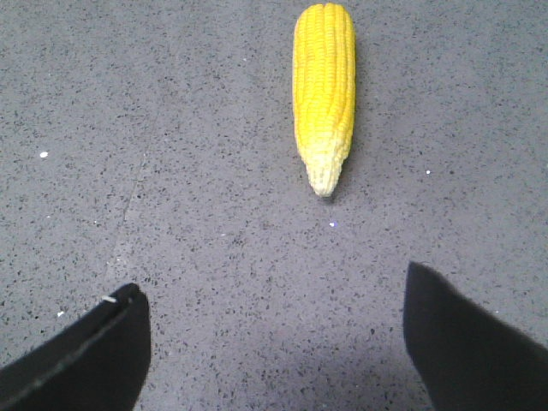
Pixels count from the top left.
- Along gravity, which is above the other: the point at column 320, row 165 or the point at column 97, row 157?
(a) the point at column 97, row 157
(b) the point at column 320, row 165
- b
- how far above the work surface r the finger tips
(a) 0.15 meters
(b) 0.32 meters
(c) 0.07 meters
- a
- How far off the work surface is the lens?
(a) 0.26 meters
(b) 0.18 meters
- a
